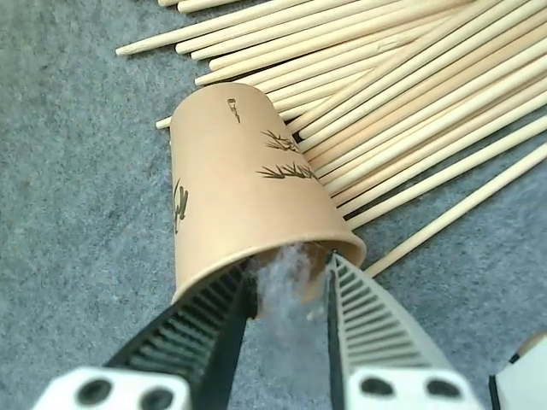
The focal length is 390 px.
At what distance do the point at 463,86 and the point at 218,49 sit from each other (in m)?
0.12

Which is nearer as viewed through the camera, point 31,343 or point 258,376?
point 258,376

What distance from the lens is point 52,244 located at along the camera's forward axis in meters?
0.26

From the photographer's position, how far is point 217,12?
195 millimetres

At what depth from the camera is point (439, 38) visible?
17.2 cm

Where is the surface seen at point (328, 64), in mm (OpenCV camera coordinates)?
(27, -68, 187)

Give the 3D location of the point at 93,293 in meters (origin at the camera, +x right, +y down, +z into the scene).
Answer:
(-0.124, 0.061, 0.268)

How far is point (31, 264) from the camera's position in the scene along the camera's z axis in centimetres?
27.3

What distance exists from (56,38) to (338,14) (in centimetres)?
15.9

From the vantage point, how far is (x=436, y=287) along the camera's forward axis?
0.688 ft

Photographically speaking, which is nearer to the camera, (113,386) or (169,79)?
(113,386)

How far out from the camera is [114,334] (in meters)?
0.27

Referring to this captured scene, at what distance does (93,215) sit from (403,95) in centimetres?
19.8

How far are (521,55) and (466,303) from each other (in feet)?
0.41

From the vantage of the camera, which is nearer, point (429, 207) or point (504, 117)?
point (504, 117)

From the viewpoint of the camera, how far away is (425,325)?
0.22 metres

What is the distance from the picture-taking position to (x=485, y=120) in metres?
0.18
